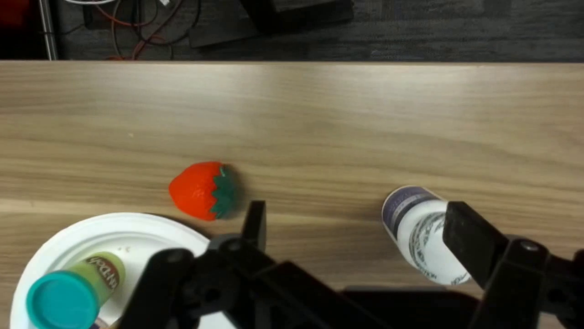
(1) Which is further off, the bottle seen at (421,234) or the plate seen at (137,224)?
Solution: plate
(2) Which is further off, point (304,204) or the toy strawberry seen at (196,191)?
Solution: point (304,204)
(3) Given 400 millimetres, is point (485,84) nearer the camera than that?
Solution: Yes
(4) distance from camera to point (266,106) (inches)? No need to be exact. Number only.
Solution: 11
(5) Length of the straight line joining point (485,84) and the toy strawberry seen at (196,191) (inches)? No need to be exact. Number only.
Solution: 9
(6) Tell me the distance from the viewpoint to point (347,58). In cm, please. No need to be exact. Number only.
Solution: 130
